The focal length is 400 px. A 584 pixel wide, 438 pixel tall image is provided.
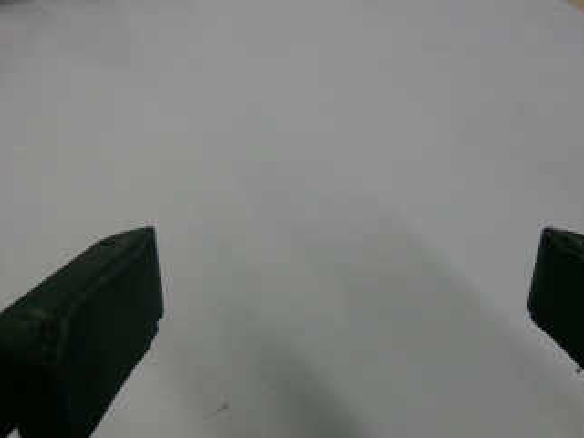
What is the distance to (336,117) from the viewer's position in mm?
228

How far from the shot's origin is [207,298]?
172mm

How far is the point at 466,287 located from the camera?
0.596ft

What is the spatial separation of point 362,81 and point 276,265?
0.439 feet

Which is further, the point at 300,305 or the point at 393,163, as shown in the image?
the point at 393,163

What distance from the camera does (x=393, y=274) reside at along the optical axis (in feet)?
0.599

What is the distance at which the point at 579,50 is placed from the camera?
0.275 m

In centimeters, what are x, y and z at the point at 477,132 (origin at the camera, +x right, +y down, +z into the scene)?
(11.0, -5.2, 23.0)

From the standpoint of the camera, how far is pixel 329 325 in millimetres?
169

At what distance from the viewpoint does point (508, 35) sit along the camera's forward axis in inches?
10.97

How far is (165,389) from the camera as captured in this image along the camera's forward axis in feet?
0.504

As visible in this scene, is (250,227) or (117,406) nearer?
(117,406)

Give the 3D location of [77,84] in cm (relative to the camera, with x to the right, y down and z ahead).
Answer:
(-12.0, -7.5, 22.7)

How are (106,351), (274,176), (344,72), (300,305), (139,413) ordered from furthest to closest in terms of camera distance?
(344,72)
(274,176)
(300,305)
(139,413)
(106,351)

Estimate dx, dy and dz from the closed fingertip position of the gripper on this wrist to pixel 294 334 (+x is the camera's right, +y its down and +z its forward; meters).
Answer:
(-0.013, 0.040, 0.055)

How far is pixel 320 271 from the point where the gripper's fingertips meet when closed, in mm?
71

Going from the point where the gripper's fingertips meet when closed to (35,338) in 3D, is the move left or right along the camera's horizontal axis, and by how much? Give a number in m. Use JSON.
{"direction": "left", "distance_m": 0.051}

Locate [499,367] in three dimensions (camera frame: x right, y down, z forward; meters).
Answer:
(0.089, 0.064, 0.164)

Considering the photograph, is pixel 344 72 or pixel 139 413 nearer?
pixel 139 413

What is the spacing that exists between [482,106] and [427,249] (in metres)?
0.112

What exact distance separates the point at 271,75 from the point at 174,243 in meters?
0.121

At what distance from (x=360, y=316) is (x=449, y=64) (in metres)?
0.185

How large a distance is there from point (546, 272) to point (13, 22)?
30.9cm

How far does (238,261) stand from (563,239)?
0.427ft

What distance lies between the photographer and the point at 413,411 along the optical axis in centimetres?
15.5

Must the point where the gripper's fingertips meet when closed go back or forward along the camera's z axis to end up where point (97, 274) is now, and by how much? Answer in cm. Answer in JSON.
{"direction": "back", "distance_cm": 4.2}

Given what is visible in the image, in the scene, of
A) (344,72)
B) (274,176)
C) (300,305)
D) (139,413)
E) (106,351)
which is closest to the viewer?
(106,351)
